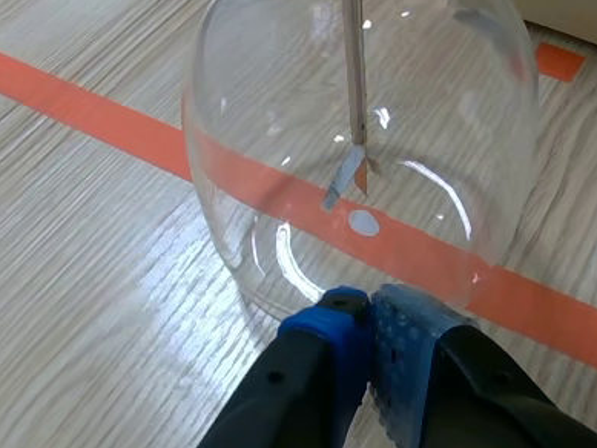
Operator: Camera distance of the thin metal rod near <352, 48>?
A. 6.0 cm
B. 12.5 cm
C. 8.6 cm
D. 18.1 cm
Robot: B
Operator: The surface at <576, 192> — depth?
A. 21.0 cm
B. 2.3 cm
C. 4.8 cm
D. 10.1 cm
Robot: A
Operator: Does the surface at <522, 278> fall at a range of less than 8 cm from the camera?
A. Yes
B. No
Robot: B
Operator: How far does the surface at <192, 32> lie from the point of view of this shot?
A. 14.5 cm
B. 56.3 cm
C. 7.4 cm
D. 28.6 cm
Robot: D
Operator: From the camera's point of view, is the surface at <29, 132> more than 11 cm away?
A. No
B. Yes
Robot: B
